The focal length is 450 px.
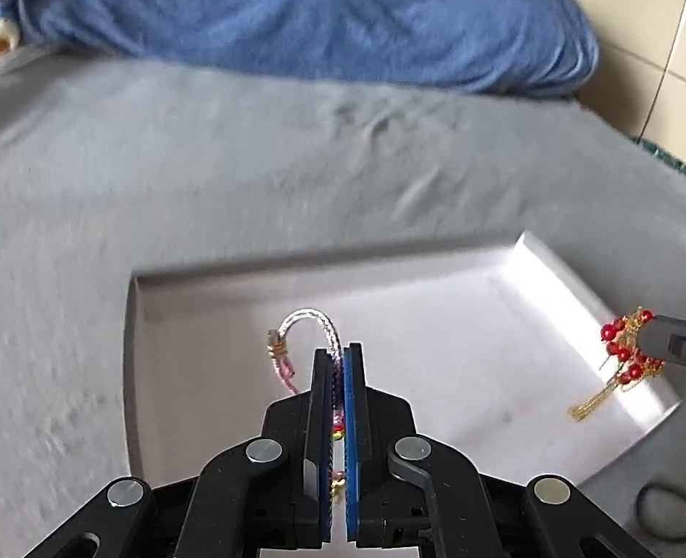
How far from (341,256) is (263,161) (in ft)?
0.66

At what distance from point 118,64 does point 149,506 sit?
2.645 feet

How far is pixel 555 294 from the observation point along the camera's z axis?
1.016ft

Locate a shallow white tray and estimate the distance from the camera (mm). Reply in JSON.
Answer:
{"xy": [196, 295], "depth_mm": 255}

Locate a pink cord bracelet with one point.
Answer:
(308, 329)

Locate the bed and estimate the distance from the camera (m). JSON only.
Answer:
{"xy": [49, 281], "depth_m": 0.258}

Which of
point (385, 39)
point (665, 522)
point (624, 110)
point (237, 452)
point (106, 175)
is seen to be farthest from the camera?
point (624, 110)

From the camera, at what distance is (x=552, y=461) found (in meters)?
0.21

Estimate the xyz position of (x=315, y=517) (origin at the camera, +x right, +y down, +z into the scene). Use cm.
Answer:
(-0.5, 4.0, 6.7)

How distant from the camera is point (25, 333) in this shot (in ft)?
0.73

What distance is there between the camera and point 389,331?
0.28 meters

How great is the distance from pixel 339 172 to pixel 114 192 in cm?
22.0

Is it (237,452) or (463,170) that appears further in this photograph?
(463,170)

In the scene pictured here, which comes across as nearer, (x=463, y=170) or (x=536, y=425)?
(x=536, y=425)

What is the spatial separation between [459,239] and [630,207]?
1.252 feet

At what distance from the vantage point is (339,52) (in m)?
0.77

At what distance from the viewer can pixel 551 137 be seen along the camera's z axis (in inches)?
27.42

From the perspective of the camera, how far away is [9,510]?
143mm

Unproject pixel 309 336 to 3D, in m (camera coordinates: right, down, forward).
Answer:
(-0.020, 0.034, 0.266)

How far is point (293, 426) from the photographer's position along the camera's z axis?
0.09 m

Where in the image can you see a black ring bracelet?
[670, 509]
